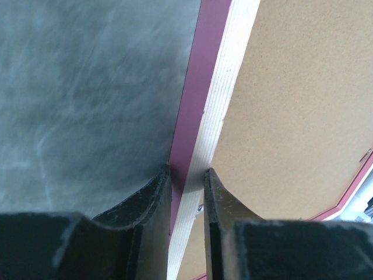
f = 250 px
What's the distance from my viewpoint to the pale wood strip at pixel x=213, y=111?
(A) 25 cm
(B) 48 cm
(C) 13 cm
(C)
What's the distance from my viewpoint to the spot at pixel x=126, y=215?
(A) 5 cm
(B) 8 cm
(B)
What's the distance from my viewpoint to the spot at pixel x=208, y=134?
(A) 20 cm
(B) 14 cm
(B)
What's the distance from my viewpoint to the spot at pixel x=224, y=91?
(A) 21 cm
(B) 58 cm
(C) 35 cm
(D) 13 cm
(D)
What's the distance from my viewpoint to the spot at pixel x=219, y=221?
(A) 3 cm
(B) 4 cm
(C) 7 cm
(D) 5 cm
(C)
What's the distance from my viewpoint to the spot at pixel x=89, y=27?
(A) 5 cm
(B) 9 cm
(B)
